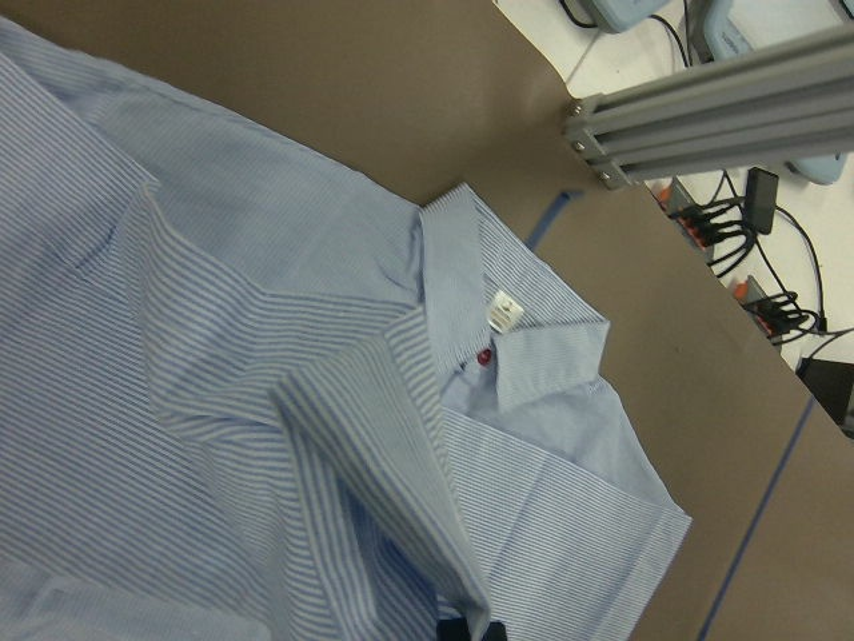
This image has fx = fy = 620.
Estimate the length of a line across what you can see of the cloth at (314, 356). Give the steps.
Physical size ≈ 25.7 cm
Endpoints: (223, 612), (375, 186)
Apparent size = √((375 − 223)² + (612 − 186)²) = 452 px
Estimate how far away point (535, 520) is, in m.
0.46
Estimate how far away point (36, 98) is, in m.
0.28
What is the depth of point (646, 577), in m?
0.52
